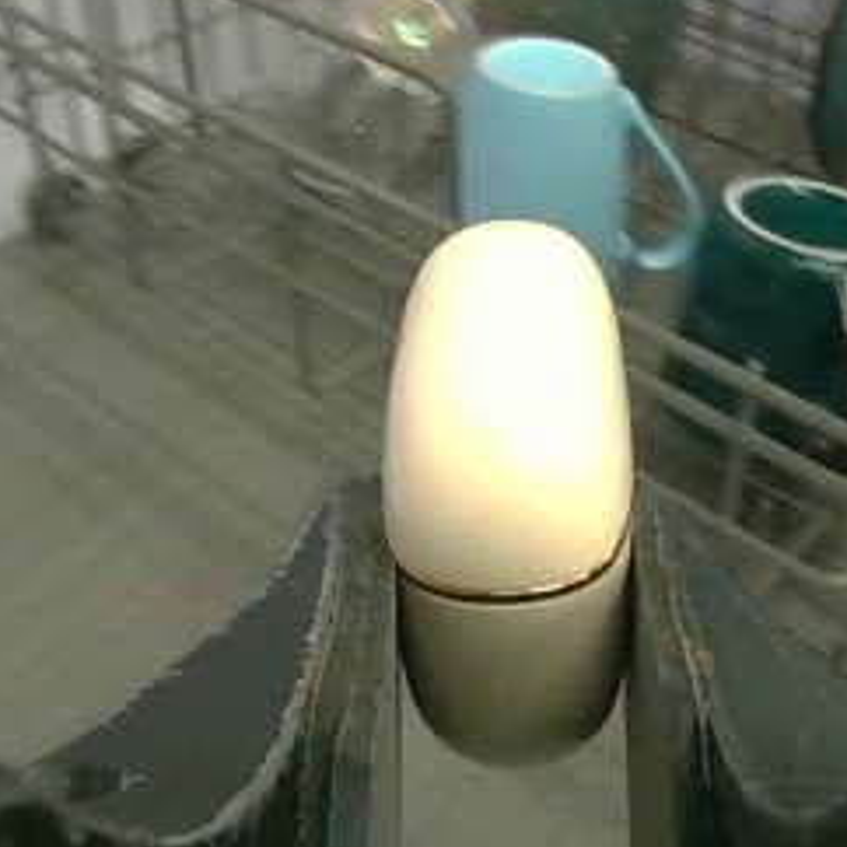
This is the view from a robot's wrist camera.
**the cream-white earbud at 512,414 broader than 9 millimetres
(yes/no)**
Yes

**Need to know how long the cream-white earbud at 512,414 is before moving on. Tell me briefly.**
Taking its longest dimension, the cream-white earbud at 512,414 measures about 5.1 centimetres.

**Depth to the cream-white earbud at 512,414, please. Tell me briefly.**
The cream-white earbud at 512,414 sits 11.6 centimetres from the camera.

